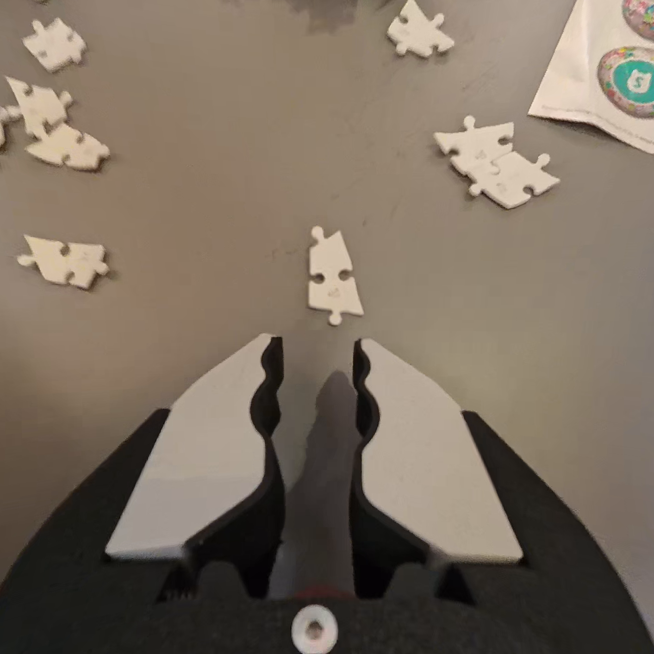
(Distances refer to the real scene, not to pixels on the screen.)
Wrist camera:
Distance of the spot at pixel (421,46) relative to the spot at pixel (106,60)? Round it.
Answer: Looks like 18 cm.
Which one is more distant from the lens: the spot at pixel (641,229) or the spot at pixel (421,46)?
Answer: It would be the spot at pixel (421,46).
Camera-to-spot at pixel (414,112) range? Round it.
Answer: I'd estimate 22 cm.
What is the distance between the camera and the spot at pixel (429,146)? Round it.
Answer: Roughly 21 cm.
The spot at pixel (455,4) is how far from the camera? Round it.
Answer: The camera is 24 cm from the spot at pixel (455,4).
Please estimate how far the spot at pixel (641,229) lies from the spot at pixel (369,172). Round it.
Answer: Looks like 13 cm.
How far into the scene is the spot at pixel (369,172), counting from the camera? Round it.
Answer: Looks like 20 cm.
